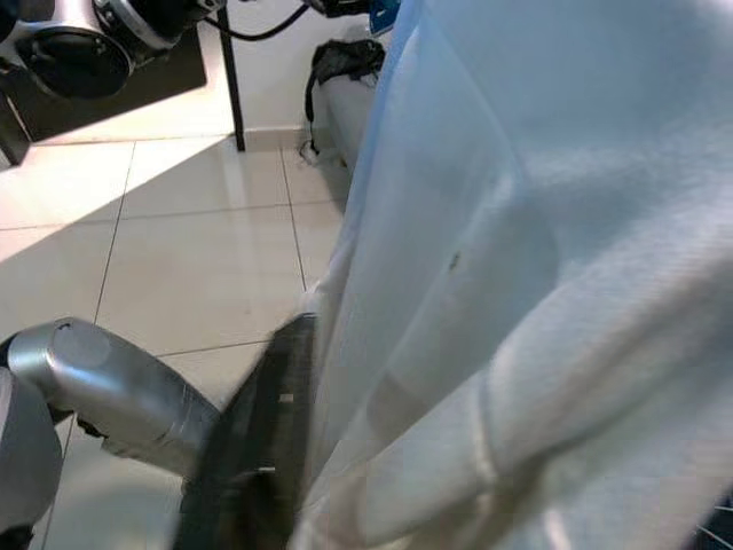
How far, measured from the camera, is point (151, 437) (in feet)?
1.65

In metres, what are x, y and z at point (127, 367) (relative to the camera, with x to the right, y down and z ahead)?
(-0.255, 0.103, 0.483)

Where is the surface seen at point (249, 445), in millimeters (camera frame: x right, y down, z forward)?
(-19, 27, 72)

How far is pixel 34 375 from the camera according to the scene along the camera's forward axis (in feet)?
1.39

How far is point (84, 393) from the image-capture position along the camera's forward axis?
1.457 ft

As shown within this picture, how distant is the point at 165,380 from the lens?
0.52m

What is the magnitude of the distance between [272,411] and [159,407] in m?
0.49

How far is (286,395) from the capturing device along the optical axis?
8.2 centimetres

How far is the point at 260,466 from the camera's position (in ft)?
0.23

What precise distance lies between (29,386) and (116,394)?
91mm

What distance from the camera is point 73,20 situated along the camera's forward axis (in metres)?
0.32

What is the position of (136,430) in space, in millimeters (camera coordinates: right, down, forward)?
(-248, 172, 489)

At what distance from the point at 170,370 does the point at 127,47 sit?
347 millimetres

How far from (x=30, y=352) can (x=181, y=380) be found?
0.16 m

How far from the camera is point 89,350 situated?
461 millimetres

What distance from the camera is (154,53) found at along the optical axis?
1.183 ft
